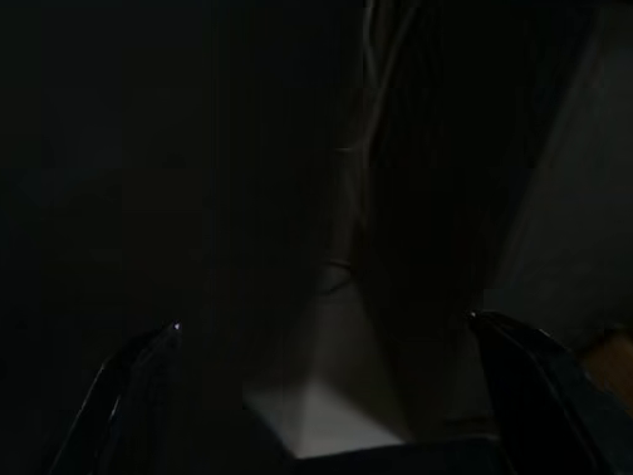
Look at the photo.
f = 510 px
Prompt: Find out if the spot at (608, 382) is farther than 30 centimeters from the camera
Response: Yes

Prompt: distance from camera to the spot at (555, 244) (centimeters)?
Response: 66.8 centimeters

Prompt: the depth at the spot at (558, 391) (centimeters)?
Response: 8.0 centimeters

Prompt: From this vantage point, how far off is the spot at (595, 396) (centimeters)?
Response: 8.0 centimeters

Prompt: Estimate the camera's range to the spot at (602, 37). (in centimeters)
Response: 52.2 centimeters

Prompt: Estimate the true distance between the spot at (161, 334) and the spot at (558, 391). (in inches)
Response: 2.9 inches

